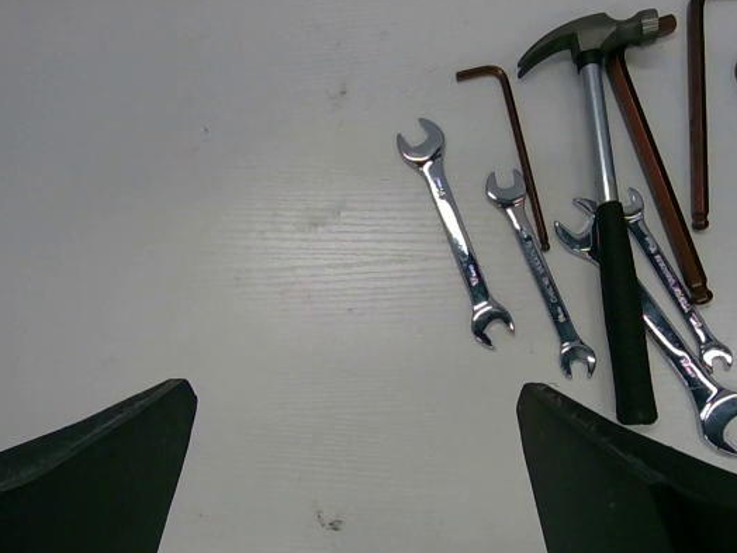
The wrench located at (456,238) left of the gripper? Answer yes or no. No
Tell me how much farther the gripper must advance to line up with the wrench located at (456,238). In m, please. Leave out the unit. 0.176
